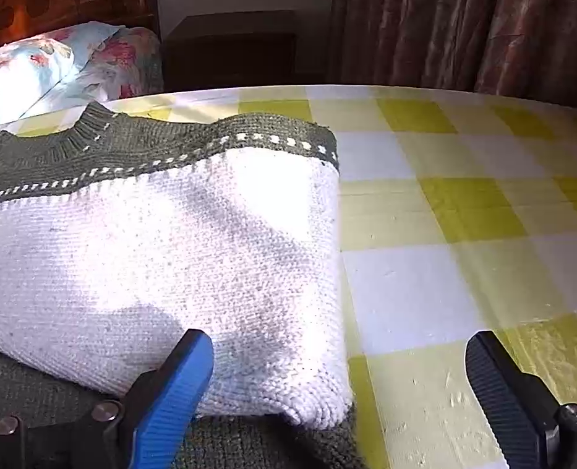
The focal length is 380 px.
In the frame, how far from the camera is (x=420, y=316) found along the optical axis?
154 mm

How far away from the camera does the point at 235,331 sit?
0.138 m

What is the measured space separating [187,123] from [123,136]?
0.045 m

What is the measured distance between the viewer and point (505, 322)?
148 mm

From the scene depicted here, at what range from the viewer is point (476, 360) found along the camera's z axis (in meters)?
0.097

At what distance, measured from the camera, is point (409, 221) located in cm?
19.5

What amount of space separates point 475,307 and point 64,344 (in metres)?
0.183

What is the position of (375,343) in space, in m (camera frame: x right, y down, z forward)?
(0.034, 0.044, 0.146)

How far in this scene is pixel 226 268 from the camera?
159 mm

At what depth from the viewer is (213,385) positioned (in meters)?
0.122

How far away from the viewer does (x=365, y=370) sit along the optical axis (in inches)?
5.44

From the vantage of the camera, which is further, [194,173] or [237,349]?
[194,173]

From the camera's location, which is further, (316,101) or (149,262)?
(316,101)

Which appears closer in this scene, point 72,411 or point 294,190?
point 72,411

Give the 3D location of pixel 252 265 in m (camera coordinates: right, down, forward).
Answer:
(-0.015, 0.013, 0.157)

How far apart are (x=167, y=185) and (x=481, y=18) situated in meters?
0.370

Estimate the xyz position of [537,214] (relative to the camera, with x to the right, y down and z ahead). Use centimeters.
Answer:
(15.2, -1.2, 19.9)

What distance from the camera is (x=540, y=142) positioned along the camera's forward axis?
262mm

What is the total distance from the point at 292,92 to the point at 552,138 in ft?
0.767

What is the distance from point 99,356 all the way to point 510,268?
196 mm

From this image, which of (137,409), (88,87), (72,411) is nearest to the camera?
(137,409)

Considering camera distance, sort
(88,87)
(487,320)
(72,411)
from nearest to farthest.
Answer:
(72,411) → (487,320) → (88,87)

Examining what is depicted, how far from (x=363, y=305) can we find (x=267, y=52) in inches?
49.46
